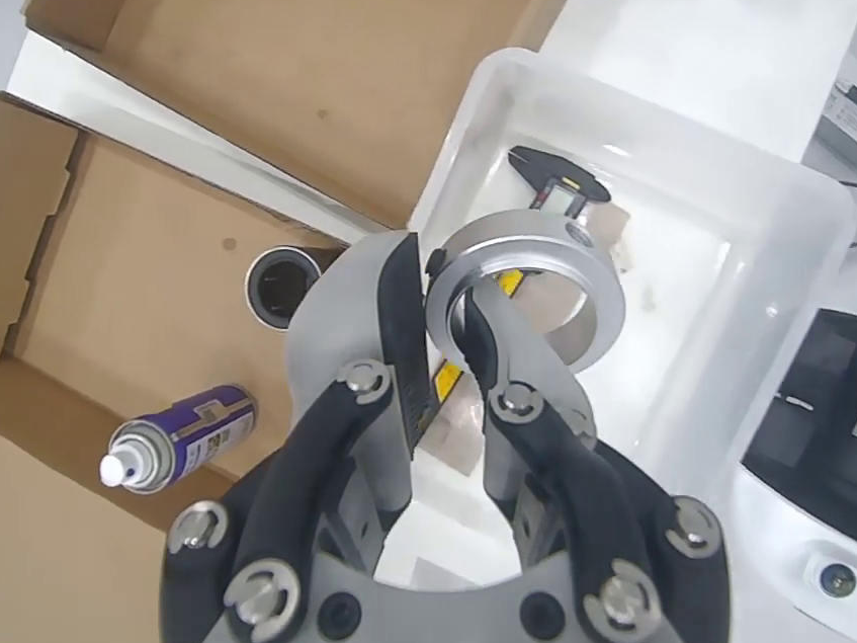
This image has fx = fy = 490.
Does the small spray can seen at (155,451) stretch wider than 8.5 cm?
No
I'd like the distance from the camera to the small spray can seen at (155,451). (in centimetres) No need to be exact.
Estimated at 27 cm.
